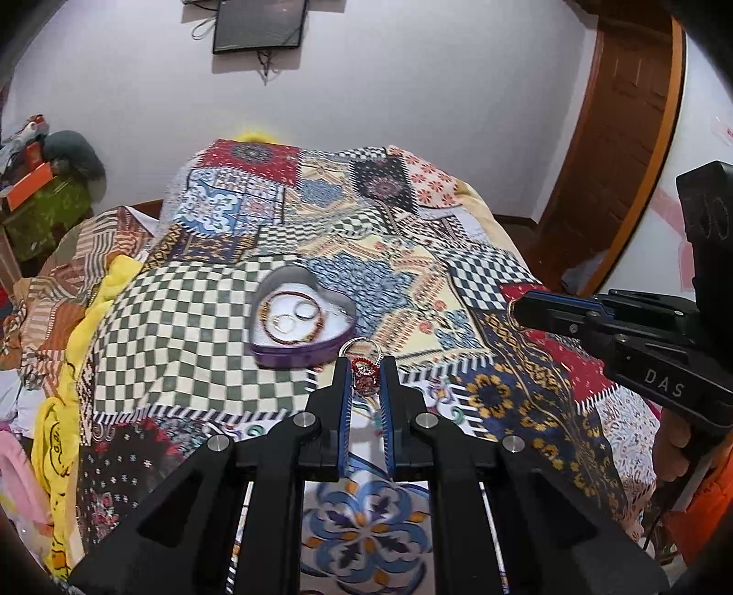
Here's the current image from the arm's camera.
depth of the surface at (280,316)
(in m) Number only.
0.247
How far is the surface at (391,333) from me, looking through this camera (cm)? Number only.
24.8
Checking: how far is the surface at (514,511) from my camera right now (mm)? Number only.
44
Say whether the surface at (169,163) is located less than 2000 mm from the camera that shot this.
yes
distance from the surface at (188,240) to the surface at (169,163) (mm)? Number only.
1158
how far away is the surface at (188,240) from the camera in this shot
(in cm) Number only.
36.6
